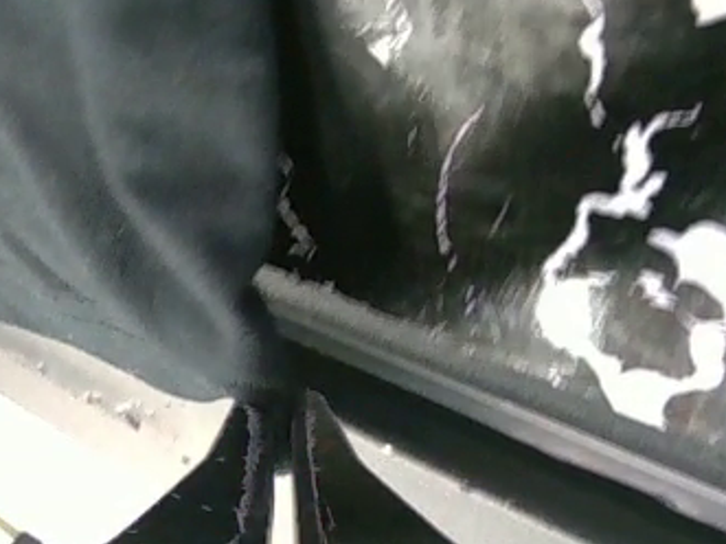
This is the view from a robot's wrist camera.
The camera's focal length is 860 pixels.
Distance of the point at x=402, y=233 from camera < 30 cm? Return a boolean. true
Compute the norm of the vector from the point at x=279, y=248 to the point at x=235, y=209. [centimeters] It's about 2.5 cm.
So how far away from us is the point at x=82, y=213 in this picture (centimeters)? Its depth is about 13.8 cm.
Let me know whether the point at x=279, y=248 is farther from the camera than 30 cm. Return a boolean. false
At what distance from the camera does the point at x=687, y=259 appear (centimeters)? That's 9.6 cm.
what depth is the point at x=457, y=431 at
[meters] Looks like 0.155 m.
